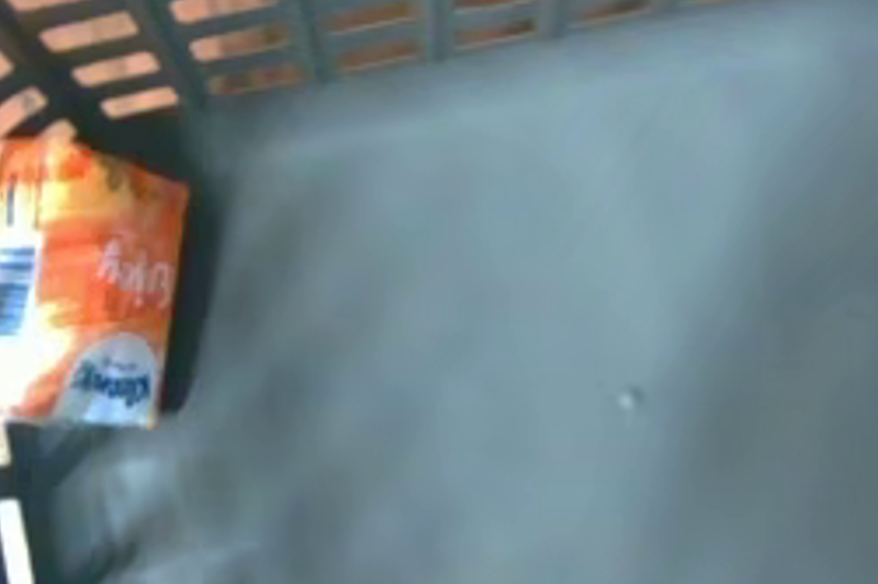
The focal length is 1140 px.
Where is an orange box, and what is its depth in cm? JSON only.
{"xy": [68, 312], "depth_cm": 30.1}
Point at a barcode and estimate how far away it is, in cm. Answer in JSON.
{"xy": [22, 257], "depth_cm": 29.9}
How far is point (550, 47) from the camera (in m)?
0.366
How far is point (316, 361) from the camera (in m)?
0.351
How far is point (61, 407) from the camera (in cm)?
30.2
